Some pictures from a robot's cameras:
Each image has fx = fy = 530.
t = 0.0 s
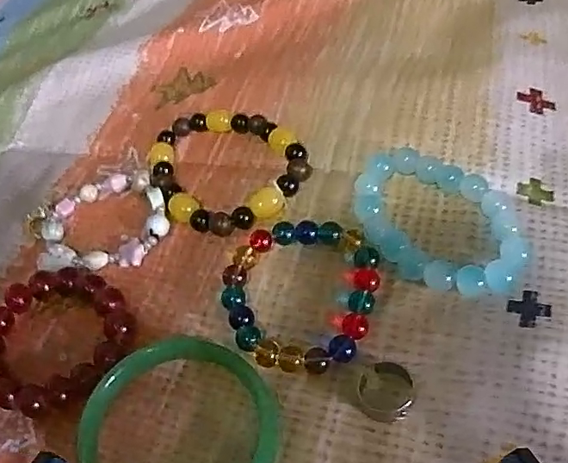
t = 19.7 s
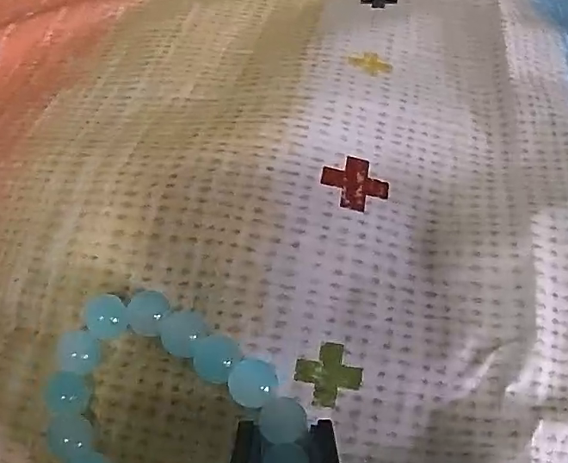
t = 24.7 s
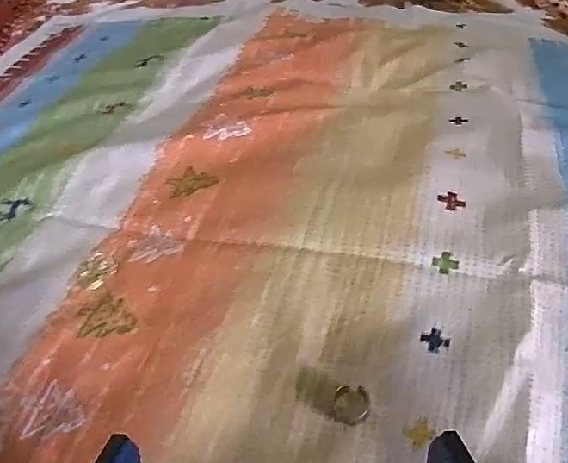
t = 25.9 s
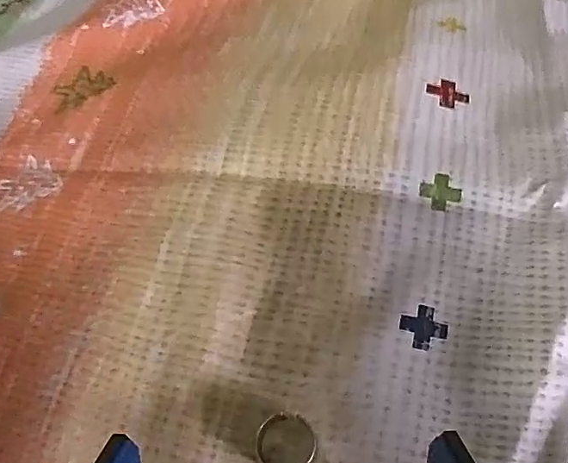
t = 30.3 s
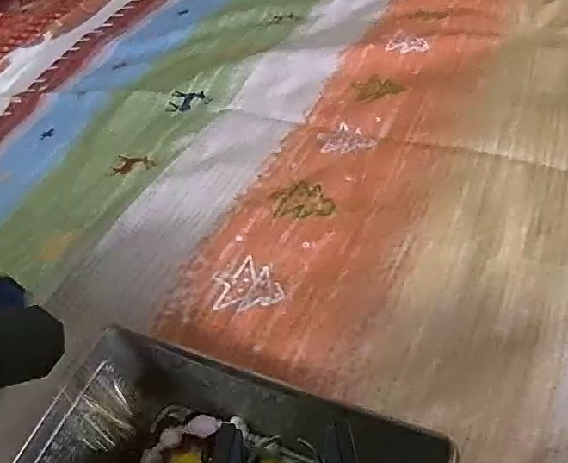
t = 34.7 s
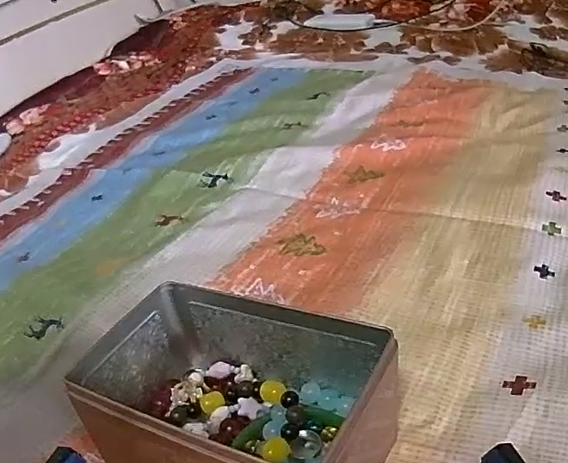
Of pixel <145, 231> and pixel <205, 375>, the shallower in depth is pixel <205, 375>.
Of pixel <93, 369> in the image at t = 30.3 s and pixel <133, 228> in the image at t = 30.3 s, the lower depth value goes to pixel <93, 369> in the image at t = 30.3 s.
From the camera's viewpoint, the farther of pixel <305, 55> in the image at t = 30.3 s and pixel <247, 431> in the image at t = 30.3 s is pixel <305, 55> in the image at t = 30.3 s.
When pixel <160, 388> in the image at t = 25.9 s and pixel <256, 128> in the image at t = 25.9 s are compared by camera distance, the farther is pixel <256, 128> in the image at t = 25.9 s.
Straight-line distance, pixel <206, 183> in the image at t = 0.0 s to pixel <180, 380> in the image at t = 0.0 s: 9.7 cm.
